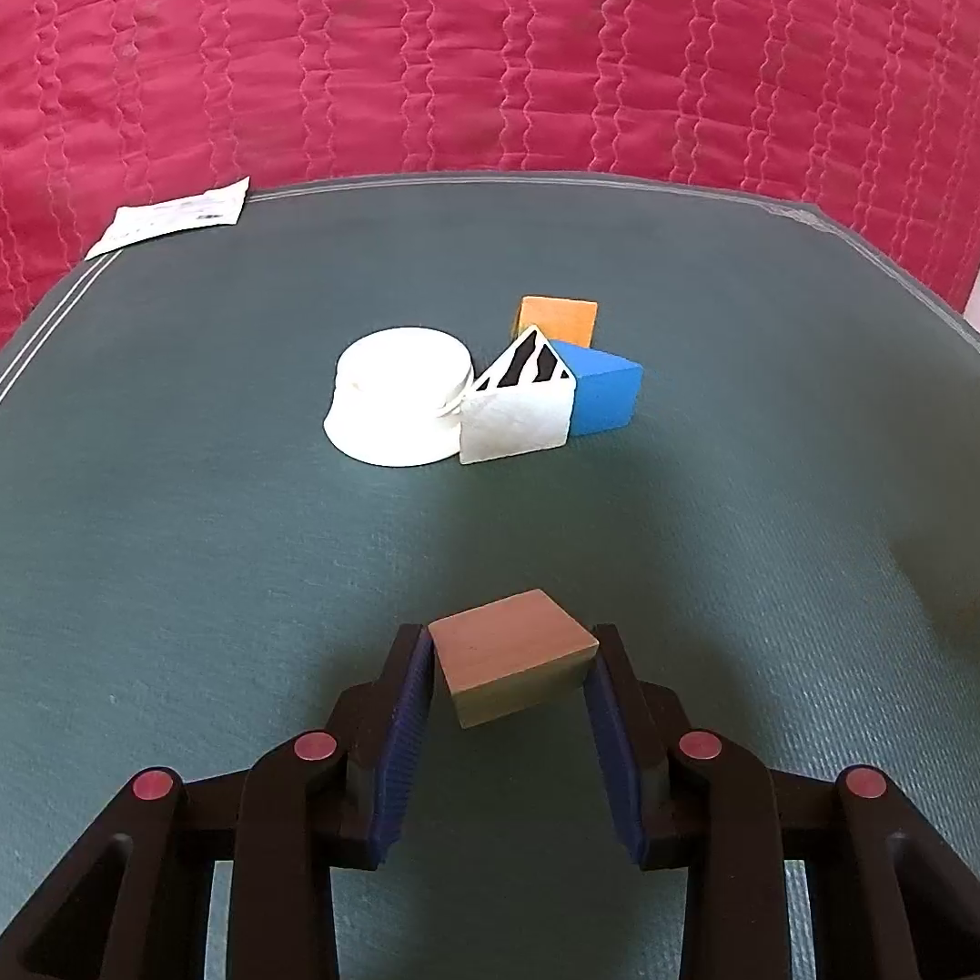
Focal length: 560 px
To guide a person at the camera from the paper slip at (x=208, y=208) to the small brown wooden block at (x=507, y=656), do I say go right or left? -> right
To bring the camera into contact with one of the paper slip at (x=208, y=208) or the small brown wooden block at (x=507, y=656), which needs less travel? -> the small brown wooden block
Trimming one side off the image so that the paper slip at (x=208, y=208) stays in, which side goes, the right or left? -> right
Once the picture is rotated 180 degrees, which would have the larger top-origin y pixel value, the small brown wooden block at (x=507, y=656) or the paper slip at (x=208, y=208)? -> the paper slip
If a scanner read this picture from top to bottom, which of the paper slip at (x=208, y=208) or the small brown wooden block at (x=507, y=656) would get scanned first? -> the paper slip
